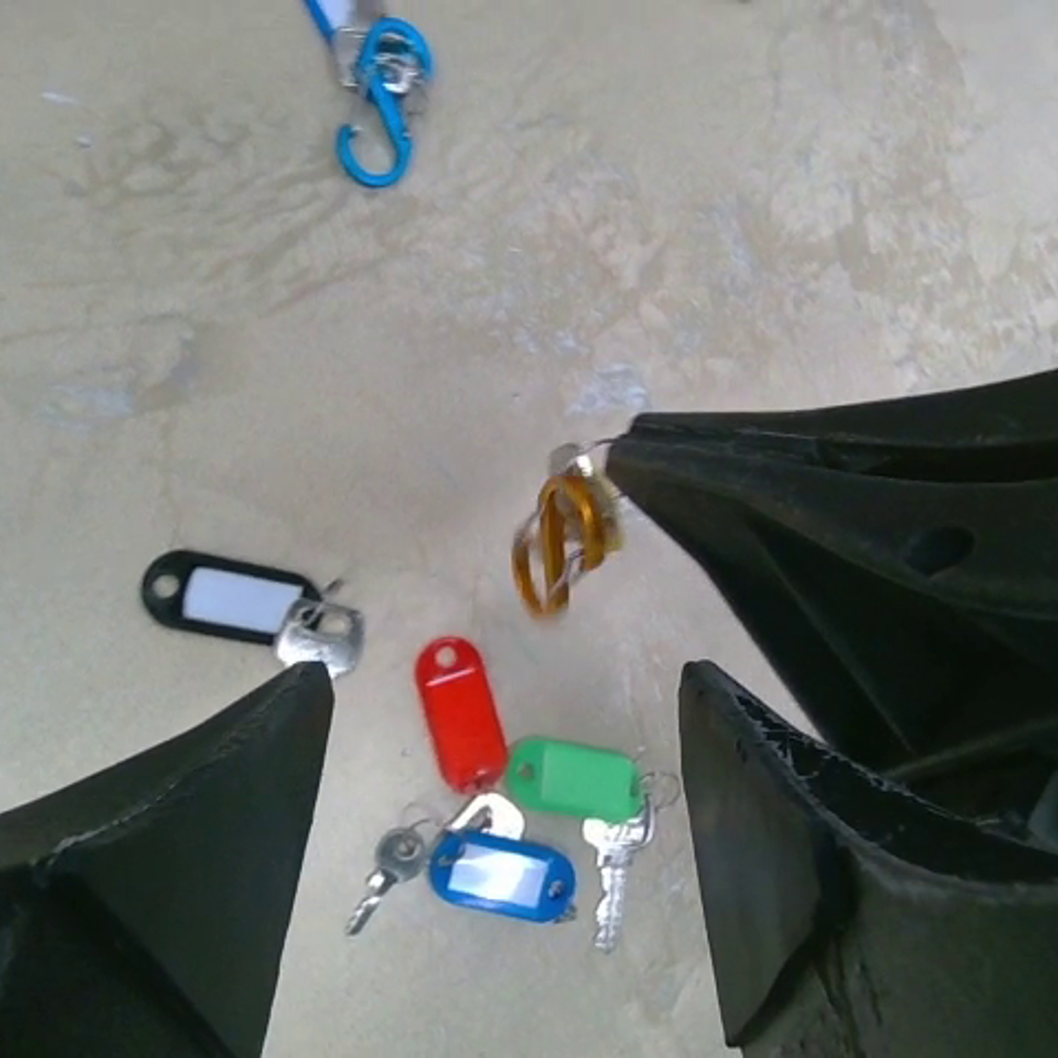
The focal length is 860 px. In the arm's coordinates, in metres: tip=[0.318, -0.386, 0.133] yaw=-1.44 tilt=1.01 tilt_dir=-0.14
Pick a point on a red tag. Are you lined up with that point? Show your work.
Red tag: at (459, 706)
Where the gripper would land if it went straight down: (365, 666)
Offset right in the image ≈ 0.029 m
Offset up in the image ≈ -0.013 m
Image right, in the arm's axes = (cos(yaw), sin(yaw)) = (cos(-1.44), sin(-1.44)) = (0.130, -0.991)
Image up, in the arm's axes = (-sin(yaw), cos(yaw)) = (0.991, 0.130)
Move = offset right * image right + offset up * image up = 0.029 * (0.130, -0.991) + (-0.013) * (0.991, 0.130) = (-0.009, -0.030) m
Target = tip + move = (0.318, -0.386) + (-0.009, -0.030) = (0.309, -0.416) m
Length of the move = sqrt((-0.009)^2 + (-0.030)^2) = 0.031 m
Lined up (within 0.02 m)? 0.031 >= 0.02, so no
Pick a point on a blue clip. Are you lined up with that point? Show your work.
Blue clip: at (391, 45)
Where the gripper would land if it went straight down: (365, 666)
Offset right in the image ≈ -0.001 m
Offset up in the image ≈ 0.192 m
Image right, in the arm's axes = (cos(yaw), sin(yaw)) = (cos(-1.44), sin(-1.44)) = (0.130, -0.991)
Image up, in the arm's axes = (-sin(yaw), cos(yaw)) = (0.991, 0.130)
Move = offset right * image right + offset up * image up = -0.001 * (0.130, -0.991) + 0.192 * (0.991, 0.130) = (0.190, 0.026) m
Target = tip + move = (0.318, -0.386) + (0.190, 0.026) = (0.508, -0.360) m
Length of the move = sqrt(0.190^2 + 0.026^2) = 0.192 m
Lined up (within 0.02 m)? 0.192 >= 0.02, so no
